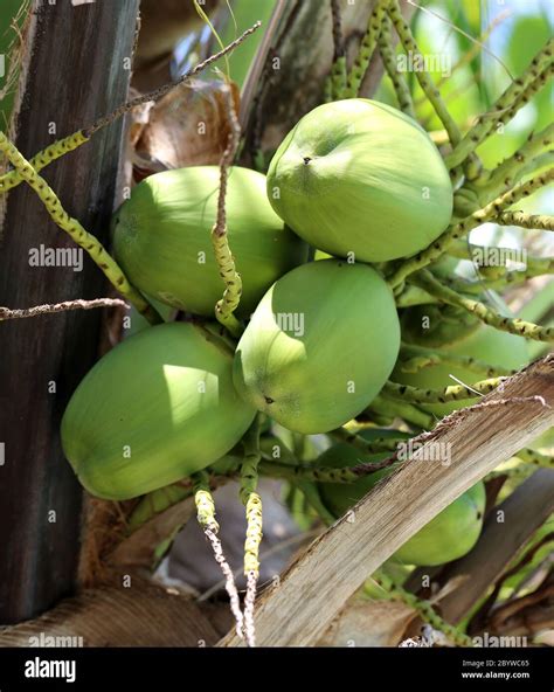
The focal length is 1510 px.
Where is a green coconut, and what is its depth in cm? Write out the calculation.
Location: (153, 412)
Edges: (74, 470), (230, 353)
Size in pixels = √((230 − 74)² + (470 − 353)²) = 195 px
Real size ≈ 20.9 cm
Depth = focal length × real size ÷ size in pixels = 1510 × 20.9 ÷ 195 = 161.8 cm
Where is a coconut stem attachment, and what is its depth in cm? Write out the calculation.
Location: (223, 237)
Edges: (228, 92), (228, 329)
Size in pixels = 329 − 92 = 237 px
Real size ≈ 24.0 cm
Depth = focal length × real size ÷ size in pixels = 1510 × 24.0 ÷ 237 = 152.9 cm
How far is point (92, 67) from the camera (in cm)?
166.1
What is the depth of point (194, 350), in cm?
164.7
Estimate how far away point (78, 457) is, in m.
1.638
